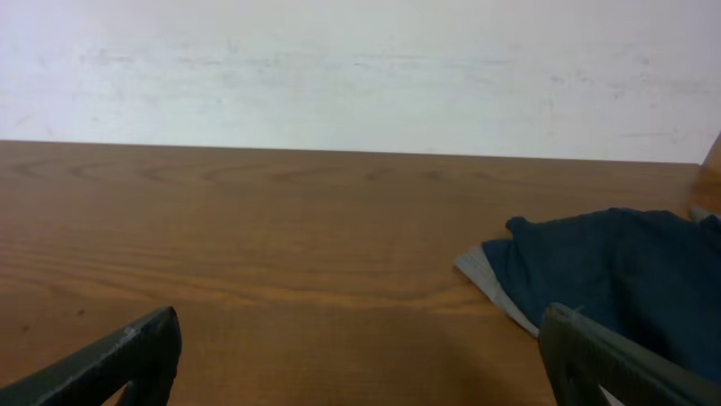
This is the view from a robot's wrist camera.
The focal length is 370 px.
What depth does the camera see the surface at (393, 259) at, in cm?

38.6 cm

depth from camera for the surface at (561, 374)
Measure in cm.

8.6 cm

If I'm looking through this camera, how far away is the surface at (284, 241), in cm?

41.3 cm

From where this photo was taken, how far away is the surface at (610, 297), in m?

0.321 m

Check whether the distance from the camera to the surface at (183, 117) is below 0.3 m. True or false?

false

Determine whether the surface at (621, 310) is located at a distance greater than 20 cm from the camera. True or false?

true

